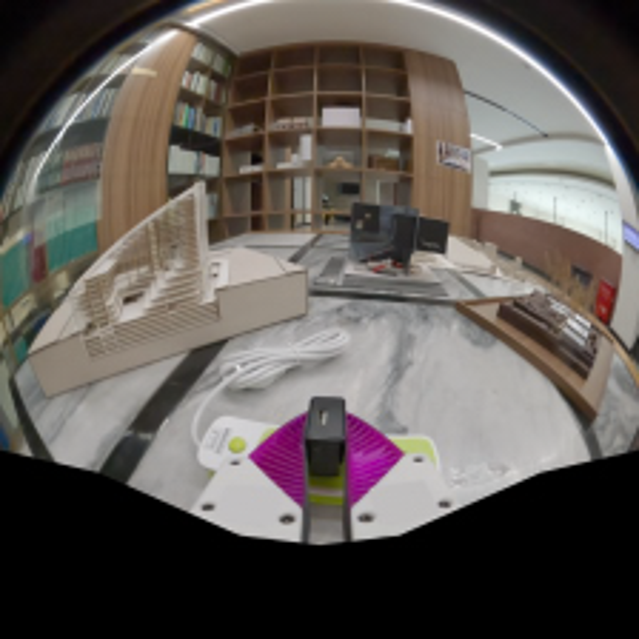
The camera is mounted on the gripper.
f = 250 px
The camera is 8.1 inches above the table.
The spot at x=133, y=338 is 2.0 inches above the table.
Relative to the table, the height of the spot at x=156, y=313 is 3.0 inches.
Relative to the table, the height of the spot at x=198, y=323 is 1.6 inches.
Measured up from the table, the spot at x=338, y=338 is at 1.2 inches.
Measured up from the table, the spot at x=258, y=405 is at 0.0 inches.
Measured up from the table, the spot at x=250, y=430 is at 1.2 inches.
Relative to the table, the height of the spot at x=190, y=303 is 3.0 inches.
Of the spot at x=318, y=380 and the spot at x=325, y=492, the spot at x=325, y=492 is higher.
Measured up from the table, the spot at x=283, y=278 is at 3.2 inches.
